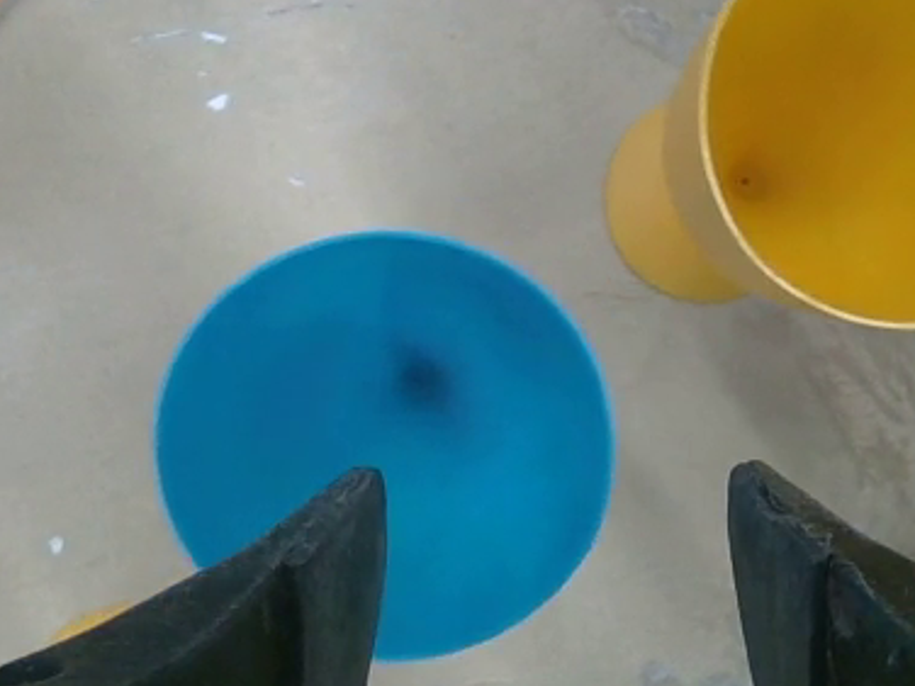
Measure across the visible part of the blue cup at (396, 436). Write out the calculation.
Physical span ~ 8.4 cm
Endpoints: (191, 333), (593, 536)
Span in the image = sqrt((593 - 191)**2 + (536 - 333)**2) = 450 px
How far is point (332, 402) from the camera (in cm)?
26.2
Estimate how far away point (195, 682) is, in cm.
7.3
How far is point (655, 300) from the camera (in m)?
0.347
